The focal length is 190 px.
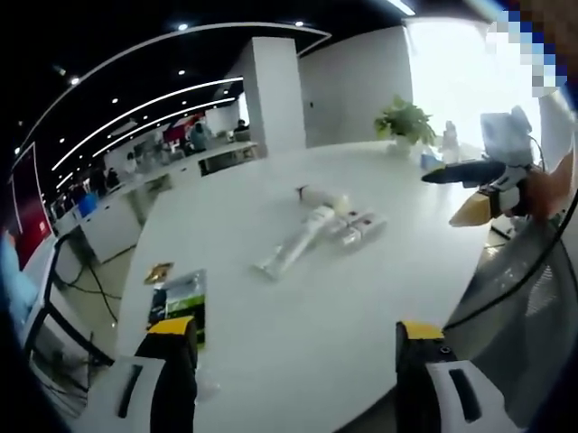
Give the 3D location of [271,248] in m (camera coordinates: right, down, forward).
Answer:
(-0.049, 0.026, 0.347)

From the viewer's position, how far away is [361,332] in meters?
0.193

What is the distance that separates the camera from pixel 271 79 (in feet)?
6.520

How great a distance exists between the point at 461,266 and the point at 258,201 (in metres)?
0.518

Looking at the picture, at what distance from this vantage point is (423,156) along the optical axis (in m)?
0.735

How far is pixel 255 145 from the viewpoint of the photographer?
2344 millimetres

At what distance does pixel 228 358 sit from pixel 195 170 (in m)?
2.332

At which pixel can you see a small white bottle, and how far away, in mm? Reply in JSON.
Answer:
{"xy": [318, 192], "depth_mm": 447}

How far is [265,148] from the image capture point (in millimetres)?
2501

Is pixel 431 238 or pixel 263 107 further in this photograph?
pixel 263 107

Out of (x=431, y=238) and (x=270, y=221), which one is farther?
(x=270, y=221)

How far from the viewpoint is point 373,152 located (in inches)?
40.21

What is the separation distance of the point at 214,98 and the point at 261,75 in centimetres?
318.6

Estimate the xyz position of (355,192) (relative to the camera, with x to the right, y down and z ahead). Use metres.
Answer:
(0.164, -0.120, 0.519)

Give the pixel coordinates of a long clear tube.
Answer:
[293,244]

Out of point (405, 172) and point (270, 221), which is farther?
point (405, 172)

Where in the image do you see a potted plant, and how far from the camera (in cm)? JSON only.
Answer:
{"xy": [406, 123], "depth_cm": 80.4}

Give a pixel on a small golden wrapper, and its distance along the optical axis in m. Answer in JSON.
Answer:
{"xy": [160, 269], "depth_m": 0.327}

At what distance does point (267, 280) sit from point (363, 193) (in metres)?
0.373

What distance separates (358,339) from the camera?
187mm

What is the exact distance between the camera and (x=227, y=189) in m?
0.678
